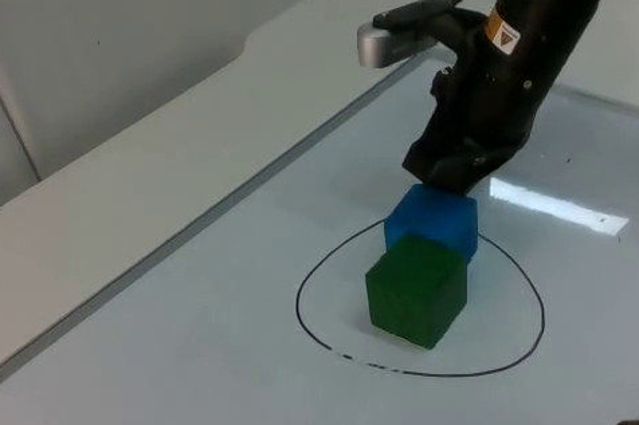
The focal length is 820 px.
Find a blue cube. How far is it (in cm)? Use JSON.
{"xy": [431, 213], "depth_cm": 56.4}
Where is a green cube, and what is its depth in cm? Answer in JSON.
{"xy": [419, 280], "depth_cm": 51.9}
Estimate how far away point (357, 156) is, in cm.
71.9
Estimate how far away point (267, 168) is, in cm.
72.3
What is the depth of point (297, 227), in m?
0.66
